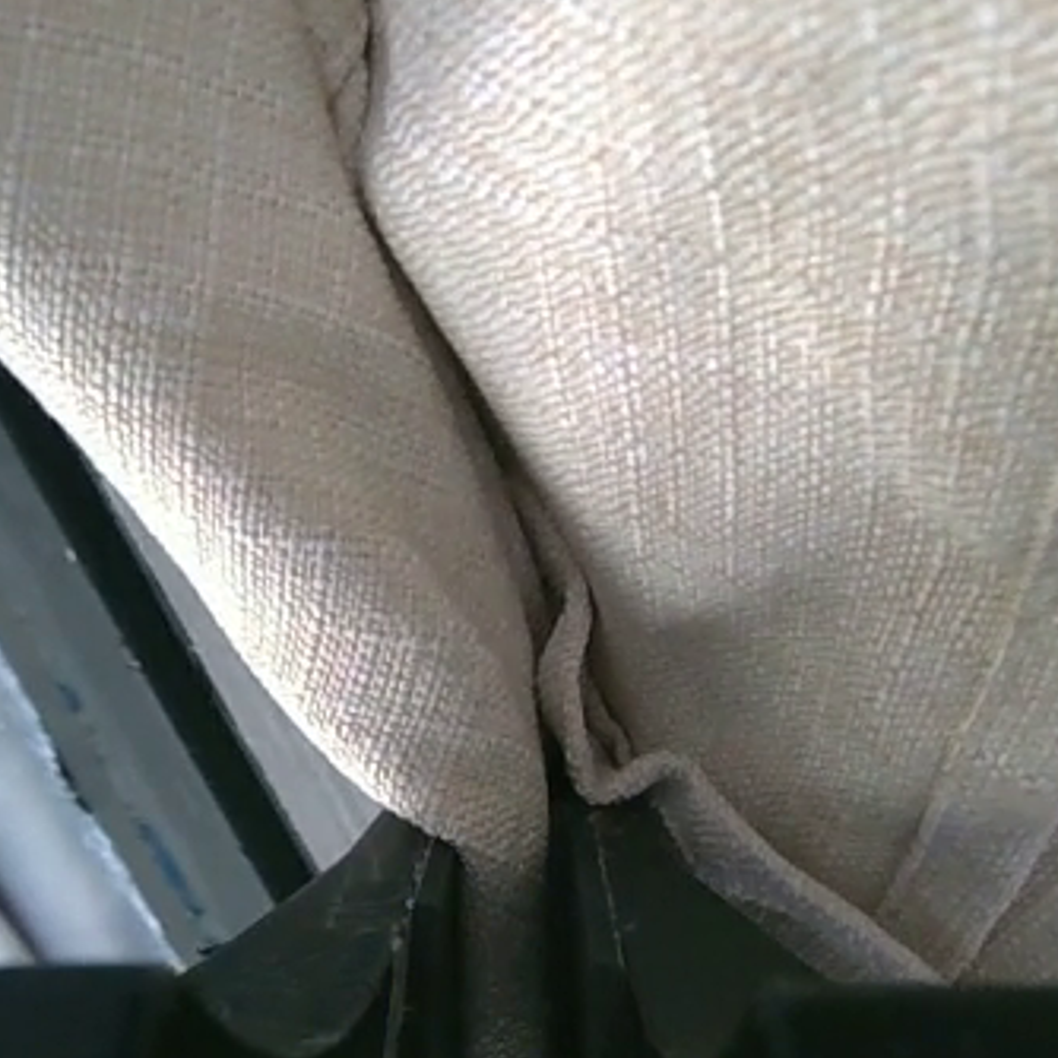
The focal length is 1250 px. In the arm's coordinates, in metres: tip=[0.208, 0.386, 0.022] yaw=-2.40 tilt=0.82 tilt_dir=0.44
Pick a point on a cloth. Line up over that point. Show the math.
Cloth: at (904, 353)
Going straight down, the gripper lands at: (537, 775)
Offset right in the image ≈ 0.038 m
Offset up in the image ≈ 0.068 m
Image right, in the arm's axes = (cos(yaw), sin(yaw)) = (cos(-2.40), sin(-2.40)) = (-0.737, -0.675)
Image up, in the arm's axes = (-sin(yaw), cos(yaw)) = (0.675, -0.737)
Move = offset right * image right + offset up * image up = 0.038 * (-0.737, -0.675) + 0.068 * (0.675, -0.737) = (0.018, -0.076) m
New position = tip + move = (0.208, 0.386) + (0.018, -0.076) = (0.226, 0.310) m
Distance to move = sqrt(0.018^2 + (-0.076)^2) = 0.078 m
Already lined up (within 0.02 m)? 0.078 >= 0.02, so no
